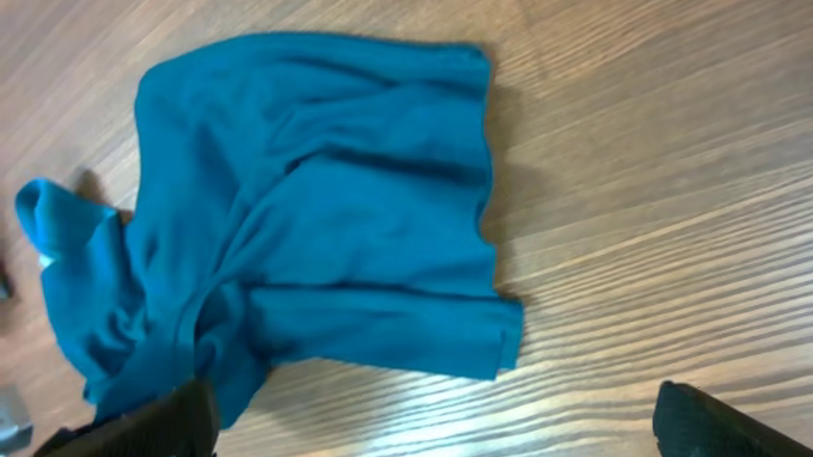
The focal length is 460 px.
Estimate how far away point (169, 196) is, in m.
0.424
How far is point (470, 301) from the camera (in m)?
0.360
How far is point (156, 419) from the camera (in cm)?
7.4
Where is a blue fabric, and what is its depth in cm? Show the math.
Position in the image: (298, 252)
Edge pixels: (234, 38), (294, 360)
Span in pixels = √((294 − 234)² + (360 − 38)²) = 328 px
Real span ≈ 29.0 cm
Distance from the camera = focal length × real span / span in pixels = 460 × 29.0 / 328 = 40.7 cm
